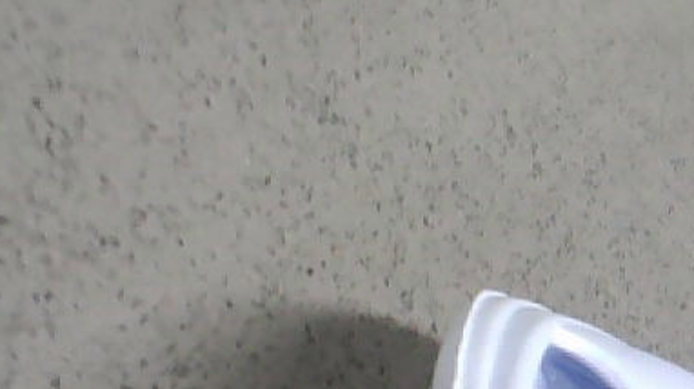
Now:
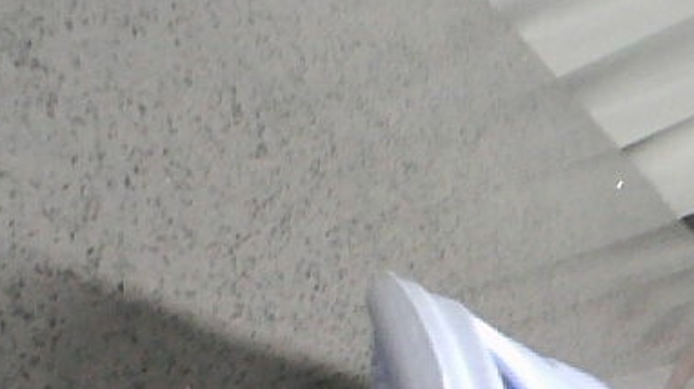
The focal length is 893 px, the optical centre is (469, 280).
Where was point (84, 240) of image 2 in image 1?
[397, 285]
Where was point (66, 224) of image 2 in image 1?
[380, 271]
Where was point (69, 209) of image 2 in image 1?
[381, 256]
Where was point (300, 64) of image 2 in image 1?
[562, 74]
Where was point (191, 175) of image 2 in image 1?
[479, 204]
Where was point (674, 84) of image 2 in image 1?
out of view
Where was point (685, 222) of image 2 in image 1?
out of view
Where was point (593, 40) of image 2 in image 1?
out of view
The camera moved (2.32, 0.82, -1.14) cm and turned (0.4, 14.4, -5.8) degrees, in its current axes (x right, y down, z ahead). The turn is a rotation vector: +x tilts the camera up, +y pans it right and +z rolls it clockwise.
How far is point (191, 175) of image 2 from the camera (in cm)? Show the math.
Match in image 1: (479, 204)
Lens distortion: small
With the camera's turn undone = (479, 204) rotated by (-0.4, -14.4, 5.8) degrees = (258, 198)
Parallax in x = 258 − 191 = 67 px
Pixels from centre = 258 − 469 = -211 px
Depth = (focal length × move right − pixels from centre × move ahead) / parallax = (893 × 2.32 − (-211) × (-1.14)) / 67 = (2071.76 − 240.54) / 67 = 1831.22 / 67 = 27.3 cm
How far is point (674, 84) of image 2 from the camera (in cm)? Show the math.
Match in image 1: out of view, so can't triangulate
Depth by eye ≈ 69.9 cm
